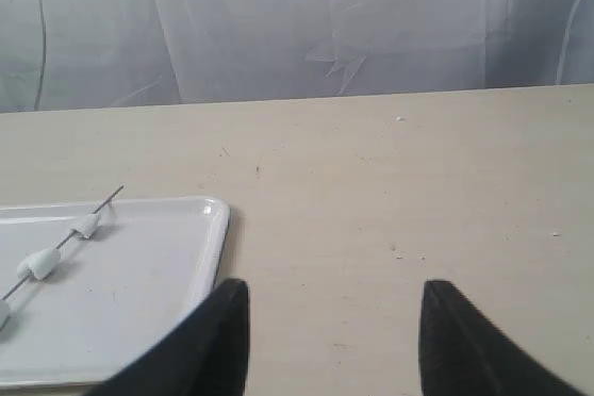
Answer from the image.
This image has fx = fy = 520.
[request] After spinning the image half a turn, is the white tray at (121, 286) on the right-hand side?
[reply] yes
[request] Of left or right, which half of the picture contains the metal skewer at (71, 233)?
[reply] left
